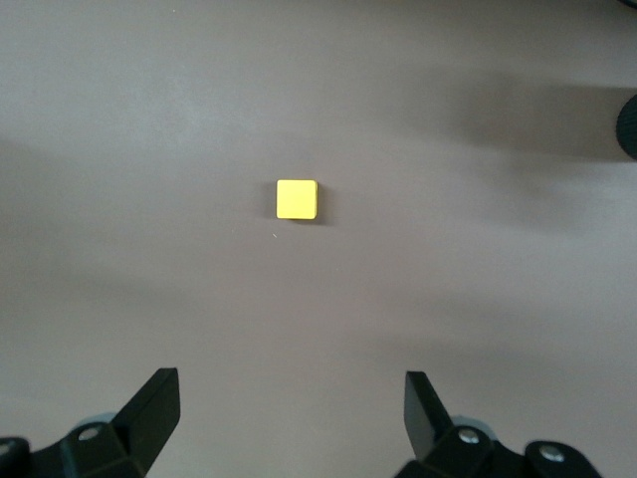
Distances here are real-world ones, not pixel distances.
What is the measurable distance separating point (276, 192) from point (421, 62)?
0.860 feet

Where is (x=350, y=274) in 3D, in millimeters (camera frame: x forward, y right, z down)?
(553, 43, 48)

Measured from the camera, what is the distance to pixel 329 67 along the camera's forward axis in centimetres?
51.6

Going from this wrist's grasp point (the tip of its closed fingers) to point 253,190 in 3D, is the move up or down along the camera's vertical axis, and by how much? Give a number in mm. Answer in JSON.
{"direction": "up", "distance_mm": 130}

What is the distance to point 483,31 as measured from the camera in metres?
0.501

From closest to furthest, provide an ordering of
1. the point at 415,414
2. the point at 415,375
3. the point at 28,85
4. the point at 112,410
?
1. the point at 415,414
2. the point at 415,375
3. the point at 28,85
4. the point at 112,410

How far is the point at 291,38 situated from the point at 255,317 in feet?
1.287

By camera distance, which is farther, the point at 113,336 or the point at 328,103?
the point at 113,336

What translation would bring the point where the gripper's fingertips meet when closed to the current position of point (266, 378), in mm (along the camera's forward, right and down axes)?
(416, -72, 149)

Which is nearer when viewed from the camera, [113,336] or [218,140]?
[218,140]

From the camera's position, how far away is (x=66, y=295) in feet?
1.895

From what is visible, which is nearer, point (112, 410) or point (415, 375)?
point (415, 375)

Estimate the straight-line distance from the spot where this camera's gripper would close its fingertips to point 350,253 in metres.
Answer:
0.391

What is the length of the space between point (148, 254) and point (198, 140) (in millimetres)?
181

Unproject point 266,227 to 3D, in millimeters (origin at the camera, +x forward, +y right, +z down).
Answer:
(550, -78, -19)

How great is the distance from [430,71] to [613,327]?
17.49 inches

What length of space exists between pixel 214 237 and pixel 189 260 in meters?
0.051

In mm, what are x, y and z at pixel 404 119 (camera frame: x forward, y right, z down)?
(521, 113, -165)

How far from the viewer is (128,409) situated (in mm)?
120

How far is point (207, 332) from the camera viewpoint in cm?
57.5

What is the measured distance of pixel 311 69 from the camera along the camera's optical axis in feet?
1.699

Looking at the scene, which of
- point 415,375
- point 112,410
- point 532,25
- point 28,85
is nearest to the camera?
point 415,375

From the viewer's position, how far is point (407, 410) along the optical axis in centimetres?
14.1

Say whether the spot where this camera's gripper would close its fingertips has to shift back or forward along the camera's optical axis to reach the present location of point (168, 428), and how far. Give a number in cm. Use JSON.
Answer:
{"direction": "back", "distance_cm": 2.3}

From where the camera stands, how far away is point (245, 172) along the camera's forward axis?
0.541 meters

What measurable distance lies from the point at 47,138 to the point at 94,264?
19.1 cm

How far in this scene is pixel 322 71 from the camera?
517 mm
